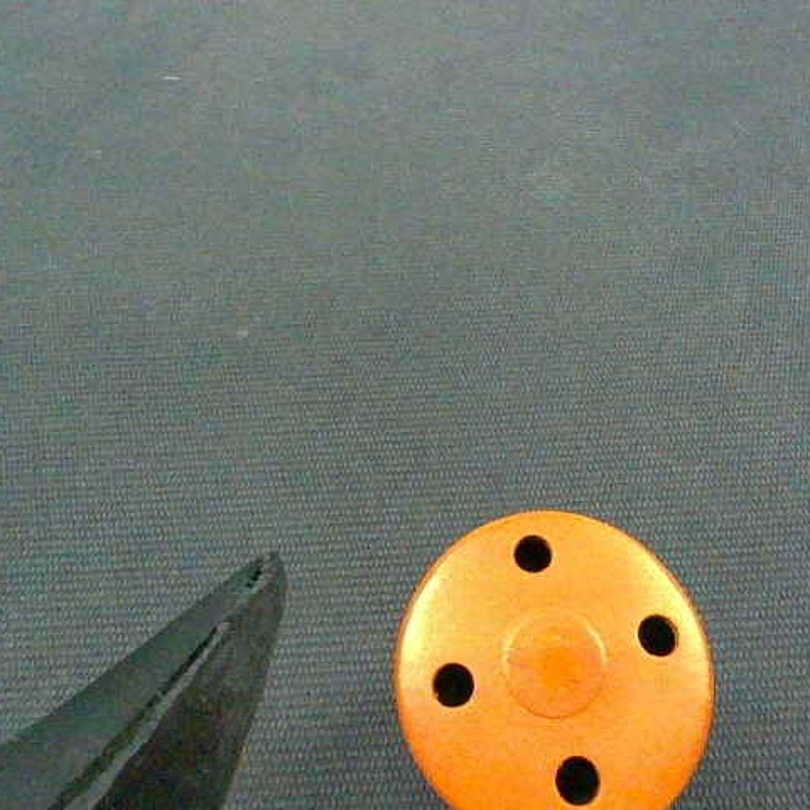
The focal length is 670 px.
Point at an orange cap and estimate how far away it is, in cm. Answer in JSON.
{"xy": [556, 660], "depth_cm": 8.8}
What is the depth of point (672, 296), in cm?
21.5
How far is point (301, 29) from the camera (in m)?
0.29
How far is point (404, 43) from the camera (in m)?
0.29
